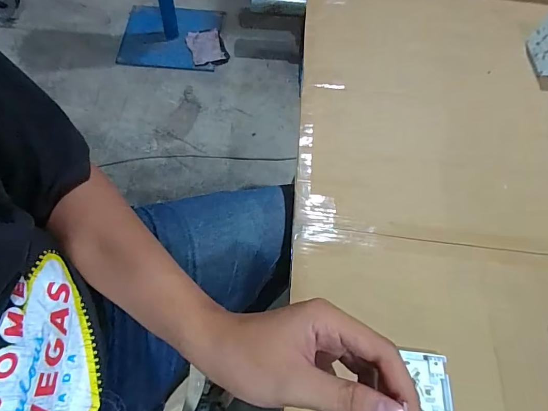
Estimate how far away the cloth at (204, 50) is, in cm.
168.9
